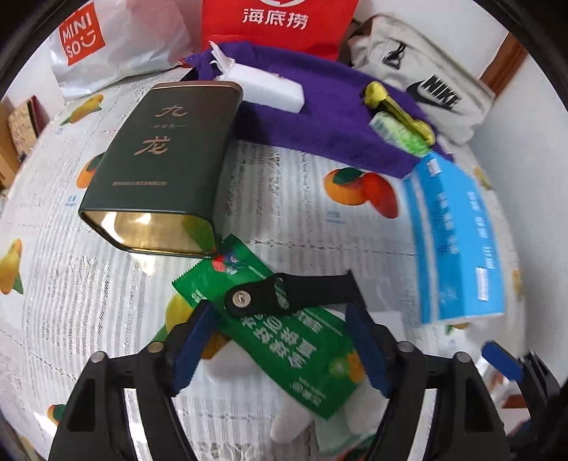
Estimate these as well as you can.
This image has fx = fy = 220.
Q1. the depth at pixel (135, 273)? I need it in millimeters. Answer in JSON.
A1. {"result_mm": 126}

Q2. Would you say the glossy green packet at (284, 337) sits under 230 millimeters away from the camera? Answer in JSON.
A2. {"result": true}

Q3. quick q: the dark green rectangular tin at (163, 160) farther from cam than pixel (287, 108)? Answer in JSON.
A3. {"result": false}

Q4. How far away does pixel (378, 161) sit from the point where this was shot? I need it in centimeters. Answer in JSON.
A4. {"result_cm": 19.2}

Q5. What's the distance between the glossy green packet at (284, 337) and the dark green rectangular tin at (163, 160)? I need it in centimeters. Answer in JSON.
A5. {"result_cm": 11.3}

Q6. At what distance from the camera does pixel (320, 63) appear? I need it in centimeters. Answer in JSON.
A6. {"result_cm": 24.8}

